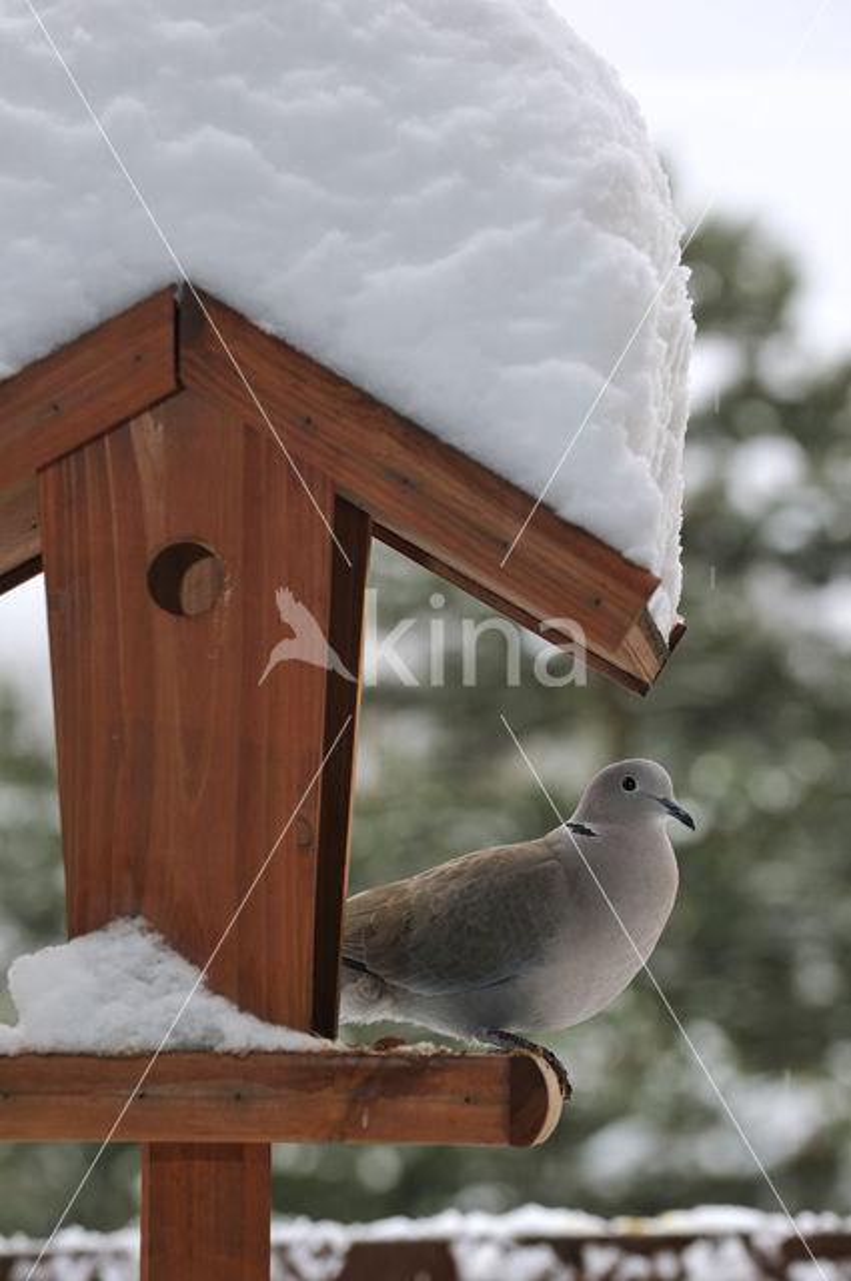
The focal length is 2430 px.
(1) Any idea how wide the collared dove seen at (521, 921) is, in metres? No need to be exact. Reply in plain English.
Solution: A gripper closing on the collared dove seen at (521, 921) needs an opening of about 0.12m.
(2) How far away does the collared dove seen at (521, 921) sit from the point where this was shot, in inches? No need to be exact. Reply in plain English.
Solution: The distance from the camera to the collared dove seen at (521, 921) is 45in.
